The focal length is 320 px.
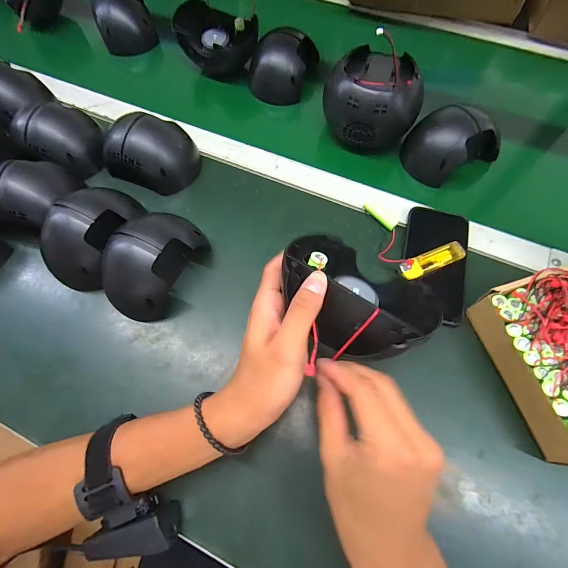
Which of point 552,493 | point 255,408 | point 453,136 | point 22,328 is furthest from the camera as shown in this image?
point 453,136

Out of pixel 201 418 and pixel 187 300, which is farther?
pixel 187 300

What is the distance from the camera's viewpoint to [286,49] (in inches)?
19.32

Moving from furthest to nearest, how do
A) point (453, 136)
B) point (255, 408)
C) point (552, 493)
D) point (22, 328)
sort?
point (453, 136) → point (22, 328) → point (552, 493) → point (255, 408)

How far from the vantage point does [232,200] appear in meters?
0.435

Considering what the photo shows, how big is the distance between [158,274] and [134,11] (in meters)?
0.517

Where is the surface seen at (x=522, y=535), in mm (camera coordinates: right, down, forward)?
(210, 222, 285)

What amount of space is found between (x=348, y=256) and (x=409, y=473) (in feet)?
0.597

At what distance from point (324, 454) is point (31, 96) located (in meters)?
0.637

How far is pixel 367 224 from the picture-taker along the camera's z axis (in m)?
0.413

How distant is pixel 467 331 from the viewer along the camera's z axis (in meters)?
0.361

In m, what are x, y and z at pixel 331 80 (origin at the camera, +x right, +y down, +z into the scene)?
(0.063, -0.274, 0.434)

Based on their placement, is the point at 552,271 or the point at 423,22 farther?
the point at 423,22

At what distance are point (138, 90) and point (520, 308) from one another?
747 mm

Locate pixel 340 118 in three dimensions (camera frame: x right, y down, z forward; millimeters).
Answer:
(77, -227, 443)

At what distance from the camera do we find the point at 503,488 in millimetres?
296

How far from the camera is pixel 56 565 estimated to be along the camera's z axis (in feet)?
2.458

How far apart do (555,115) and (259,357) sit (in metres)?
0.800

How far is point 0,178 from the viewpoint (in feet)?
1.219

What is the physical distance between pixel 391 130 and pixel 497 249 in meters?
0.210

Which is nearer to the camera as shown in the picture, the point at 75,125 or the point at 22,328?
the point at 22,328

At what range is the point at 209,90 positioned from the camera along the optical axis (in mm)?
585

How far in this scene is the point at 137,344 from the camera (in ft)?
1.173
